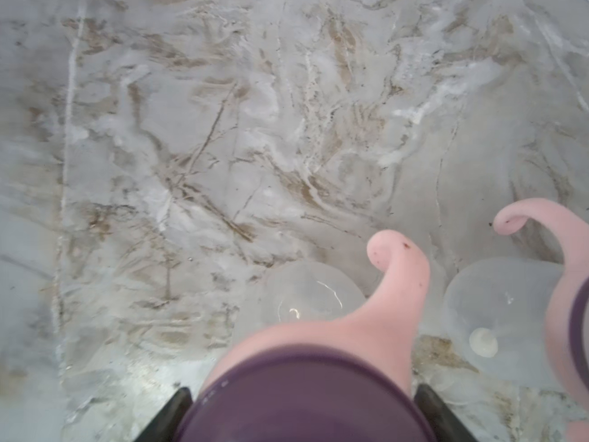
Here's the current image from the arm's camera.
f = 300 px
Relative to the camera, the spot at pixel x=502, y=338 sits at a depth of 23.0 centimetres.
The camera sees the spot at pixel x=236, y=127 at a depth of 27.7 centimetres.
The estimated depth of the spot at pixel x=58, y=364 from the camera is 25.3 centimetres.
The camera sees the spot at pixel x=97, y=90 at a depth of 29.3 centimetres.
